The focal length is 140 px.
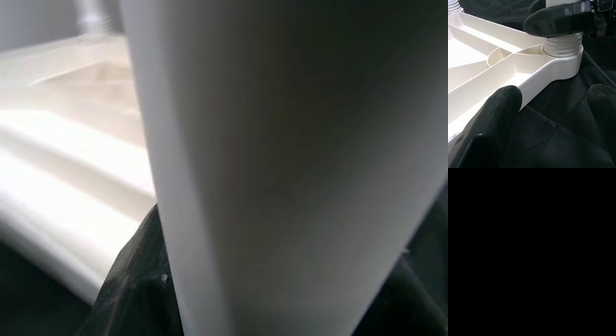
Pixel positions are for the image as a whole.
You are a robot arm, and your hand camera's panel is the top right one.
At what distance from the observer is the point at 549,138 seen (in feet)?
0.412

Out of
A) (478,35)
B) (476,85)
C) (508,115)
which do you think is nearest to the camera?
(508,115)

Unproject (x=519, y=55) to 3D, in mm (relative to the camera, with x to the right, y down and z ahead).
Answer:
(-16, -37, 186)

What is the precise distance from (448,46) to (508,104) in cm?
28.4

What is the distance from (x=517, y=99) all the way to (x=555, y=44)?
0.276ft

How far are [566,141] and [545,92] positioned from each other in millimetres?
62

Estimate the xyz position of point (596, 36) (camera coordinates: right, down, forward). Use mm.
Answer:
(65, -49, 140)

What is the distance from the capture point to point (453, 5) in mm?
360

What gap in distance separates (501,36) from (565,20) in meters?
0.174

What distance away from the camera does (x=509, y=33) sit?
247 mm

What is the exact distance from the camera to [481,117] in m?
0.064

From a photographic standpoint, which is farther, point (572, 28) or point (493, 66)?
point (493, 66)

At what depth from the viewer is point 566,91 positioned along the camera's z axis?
0.163 meters

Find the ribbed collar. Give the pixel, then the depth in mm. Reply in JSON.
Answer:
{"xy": [561, 46], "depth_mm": 149}

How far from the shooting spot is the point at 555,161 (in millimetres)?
110

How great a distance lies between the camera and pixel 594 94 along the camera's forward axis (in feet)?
0.282

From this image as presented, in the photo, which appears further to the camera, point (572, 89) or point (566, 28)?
point (572, 89)

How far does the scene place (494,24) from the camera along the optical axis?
0.268m
